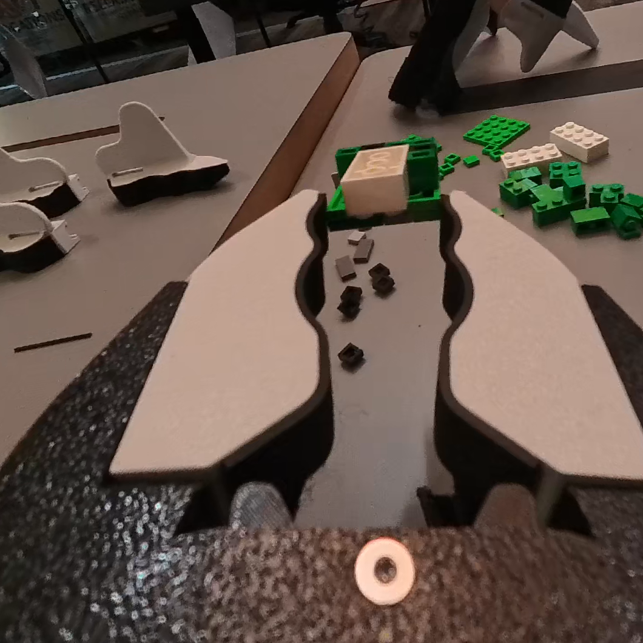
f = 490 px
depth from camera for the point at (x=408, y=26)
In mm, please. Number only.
2647
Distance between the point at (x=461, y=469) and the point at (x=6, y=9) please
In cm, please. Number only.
529.0
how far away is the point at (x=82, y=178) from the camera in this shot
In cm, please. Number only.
38.9
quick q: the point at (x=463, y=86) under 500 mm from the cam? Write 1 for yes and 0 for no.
1
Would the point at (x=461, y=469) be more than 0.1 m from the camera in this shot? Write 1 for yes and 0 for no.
0
